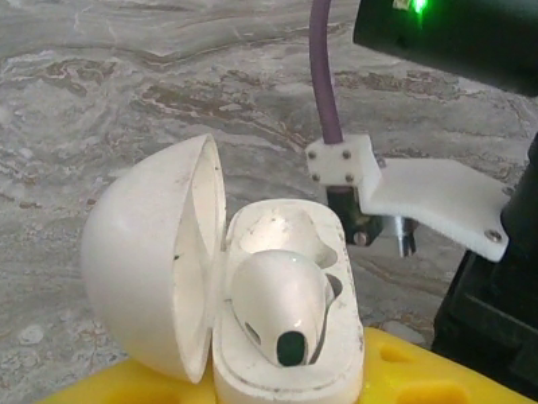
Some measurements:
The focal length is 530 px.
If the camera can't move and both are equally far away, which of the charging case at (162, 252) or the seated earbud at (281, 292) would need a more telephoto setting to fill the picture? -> the seated earbud
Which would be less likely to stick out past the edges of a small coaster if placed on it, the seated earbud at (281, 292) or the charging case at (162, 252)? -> the seated earbud
